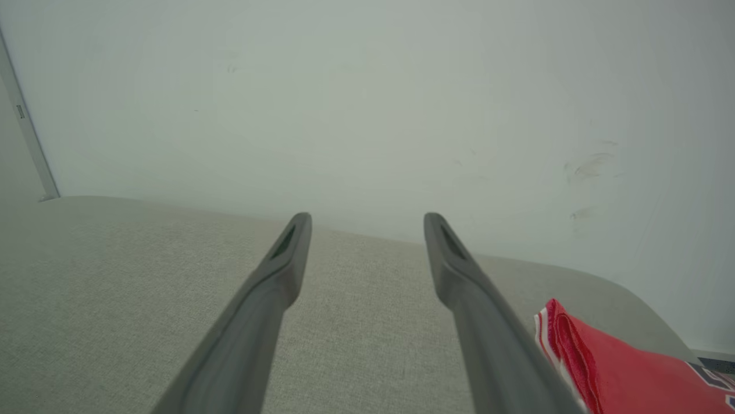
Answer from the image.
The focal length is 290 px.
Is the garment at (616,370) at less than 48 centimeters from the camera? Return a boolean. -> True
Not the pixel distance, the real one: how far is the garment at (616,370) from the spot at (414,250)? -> Around 26.6 centimeters.
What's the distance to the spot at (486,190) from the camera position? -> Around 59.0 centimeters.
